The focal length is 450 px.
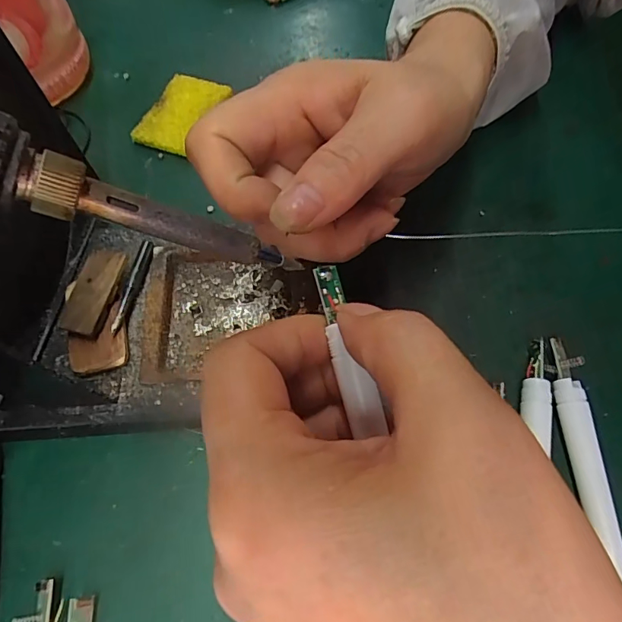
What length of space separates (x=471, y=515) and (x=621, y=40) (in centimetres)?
38.1

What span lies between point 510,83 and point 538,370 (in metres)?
0.148

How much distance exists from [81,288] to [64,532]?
0.101 metres

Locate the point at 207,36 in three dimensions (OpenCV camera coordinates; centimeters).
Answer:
(-7.3, -19.5, 32.1)

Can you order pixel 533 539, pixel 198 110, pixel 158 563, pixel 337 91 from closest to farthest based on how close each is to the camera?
1. pixel 533 539
2. pixel 337 91
3. pixel 158 563
4. pixel 198 110

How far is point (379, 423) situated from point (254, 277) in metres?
0.114

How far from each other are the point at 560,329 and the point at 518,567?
0.156 metres

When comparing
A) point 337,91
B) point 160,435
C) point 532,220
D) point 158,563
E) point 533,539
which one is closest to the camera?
point 533,539

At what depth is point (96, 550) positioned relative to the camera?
179 mm

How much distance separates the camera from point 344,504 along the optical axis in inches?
3.26

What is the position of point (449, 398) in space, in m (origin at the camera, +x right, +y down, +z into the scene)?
(0.029, 0.018, 0.094)

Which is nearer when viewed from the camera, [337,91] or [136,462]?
[337,91]

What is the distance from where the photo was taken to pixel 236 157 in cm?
14.8

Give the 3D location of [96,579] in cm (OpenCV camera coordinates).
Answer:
(-8.2, 10.3, 17.4)

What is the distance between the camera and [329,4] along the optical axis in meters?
0.318

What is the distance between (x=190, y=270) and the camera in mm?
226

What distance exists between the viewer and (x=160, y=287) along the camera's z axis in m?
0.213

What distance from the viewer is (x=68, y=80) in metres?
0.275

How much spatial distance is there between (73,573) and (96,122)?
0.247 m

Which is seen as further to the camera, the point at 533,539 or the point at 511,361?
the point at 511,361

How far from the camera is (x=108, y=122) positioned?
0.283 meters

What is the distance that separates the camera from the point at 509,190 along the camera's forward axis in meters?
0.243

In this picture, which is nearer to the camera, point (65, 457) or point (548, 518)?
point (548, 518)
